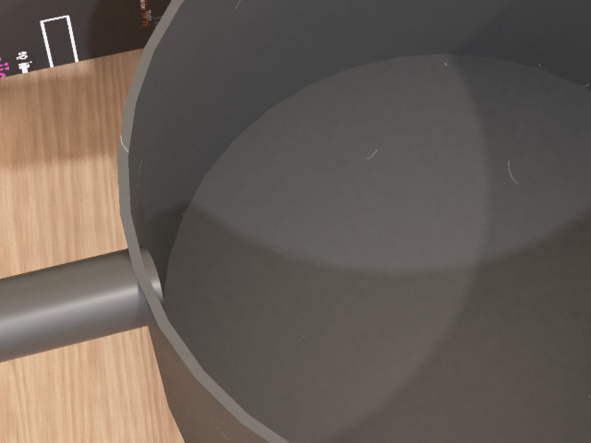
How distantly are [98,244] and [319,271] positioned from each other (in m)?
0.07

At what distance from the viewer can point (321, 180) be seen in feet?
2.27

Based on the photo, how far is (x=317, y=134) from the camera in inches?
27.46

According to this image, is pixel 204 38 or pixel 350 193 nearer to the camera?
pixel 204 38

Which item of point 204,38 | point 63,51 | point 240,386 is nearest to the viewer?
point 204,38

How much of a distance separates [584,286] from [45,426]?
7.10 inches

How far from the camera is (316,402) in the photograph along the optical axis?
659 mm

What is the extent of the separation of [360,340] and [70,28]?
0.468 feet

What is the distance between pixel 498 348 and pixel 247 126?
0.11 metres

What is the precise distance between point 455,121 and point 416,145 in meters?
0.02

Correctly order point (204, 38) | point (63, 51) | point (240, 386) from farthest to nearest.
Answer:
point (63, 51) > point (240, 386) > point (204, 38)

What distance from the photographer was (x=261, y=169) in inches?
27.25

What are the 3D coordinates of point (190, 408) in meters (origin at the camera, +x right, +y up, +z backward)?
(-0.030, -0.053, -0.589)

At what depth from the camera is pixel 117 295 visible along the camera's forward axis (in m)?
0.56

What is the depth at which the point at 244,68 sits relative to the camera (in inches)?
26.08

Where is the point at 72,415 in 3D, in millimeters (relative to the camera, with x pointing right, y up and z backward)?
(-71, -62, -662)

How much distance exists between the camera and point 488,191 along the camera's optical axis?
689 millimetres

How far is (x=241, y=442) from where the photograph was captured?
0.56 meters

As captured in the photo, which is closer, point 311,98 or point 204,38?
point 204,38

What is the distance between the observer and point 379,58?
0.71 m

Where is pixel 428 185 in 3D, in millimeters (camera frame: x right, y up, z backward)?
(45, 12, -690)

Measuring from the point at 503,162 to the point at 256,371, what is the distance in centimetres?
11.1
